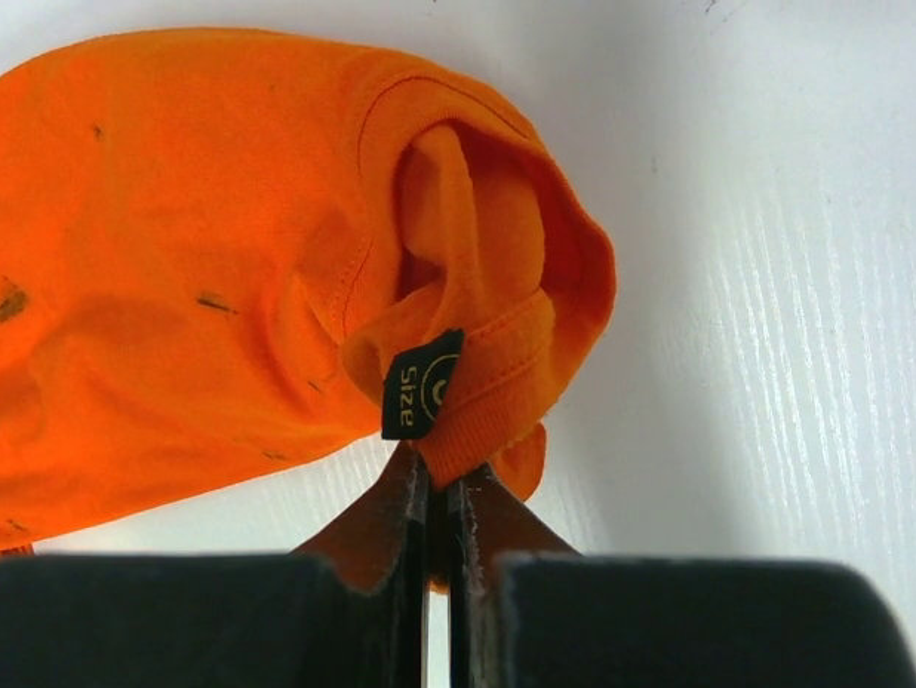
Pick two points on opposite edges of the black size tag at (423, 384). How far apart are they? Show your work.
Actual size ≈ 1.1 cm
Edge pixels: (389, 373), (445, 392)
Size in pixels = √((445 − 389)² + (392 − 373)²) = 59 px
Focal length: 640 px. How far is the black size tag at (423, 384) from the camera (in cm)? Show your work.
Distance = focal length × actual size / size in pixels = 640 × 1.1 / 59 = 11.9 cm
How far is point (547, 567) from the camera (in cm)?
3.3
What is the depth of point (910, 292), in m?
0.220
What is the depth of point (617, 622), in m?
0.031
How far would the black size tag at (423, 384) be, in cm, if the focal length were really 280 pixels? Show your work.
Distance = focal length × actual size / size in pixels = 280 × 1.1 / 59 = 5.2 cm
